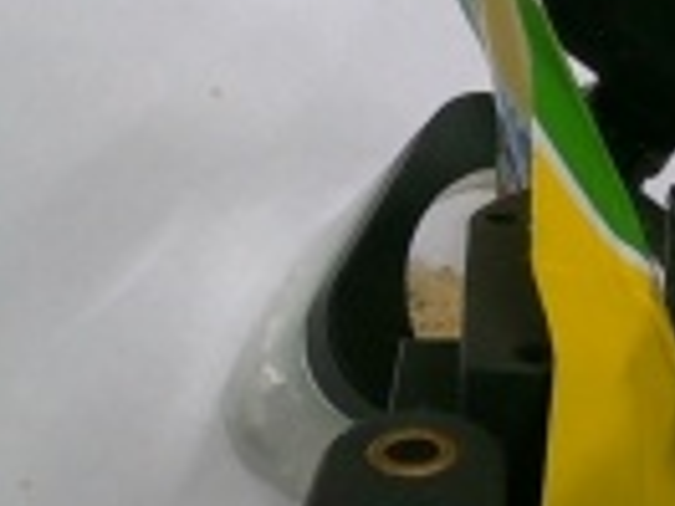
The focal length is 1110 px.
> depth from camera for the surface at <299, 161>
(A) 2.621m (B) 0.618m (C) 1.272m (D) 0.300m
(D)
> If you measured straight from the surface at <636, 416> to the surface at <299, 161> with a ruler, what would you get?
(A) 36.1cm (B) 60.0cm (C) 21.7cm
(C)
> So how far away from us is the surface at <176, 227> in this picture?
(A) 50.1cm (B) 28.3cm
(B)
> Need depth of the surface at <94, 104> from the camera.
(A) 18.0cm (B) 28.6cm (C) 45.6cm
(B)
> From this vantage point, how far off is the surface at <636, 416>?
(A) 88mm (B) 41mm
(A)
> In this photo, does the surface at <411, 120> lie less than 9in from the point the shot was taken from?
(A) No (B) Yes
(A)
